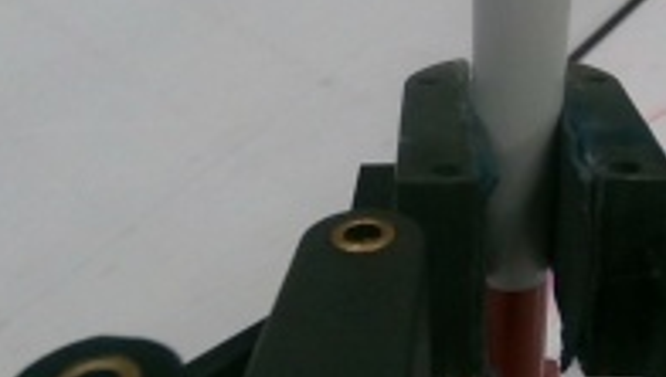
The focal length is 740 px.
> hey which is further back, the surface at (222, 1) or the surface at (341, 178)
Comparing how far the surface at (222, 1) and the surface at (341, 178) are from the camera, the farther is the surface at (222, 1).
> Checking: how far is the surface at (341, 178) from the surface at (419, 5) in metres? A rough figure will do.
The segment joining the surface at (341, 178) and the surface at (419, 5) has a length of 0.07 metres.
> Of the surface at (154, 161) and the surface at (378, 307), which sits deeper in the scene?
Looking at the surface at (154, 161) and the surface at (378, 307), the one further back is the surface at (154, 161).
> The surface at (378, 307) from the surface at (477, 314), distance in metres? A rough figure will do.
Between the surface at (378, 307) and the surface at (477, 314), the distance is 0.02 metres.
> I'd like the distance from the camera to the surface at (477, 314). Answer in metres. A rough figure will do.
Judging by eye, the surface at (477, 314) is 0.08 metres from the camera.
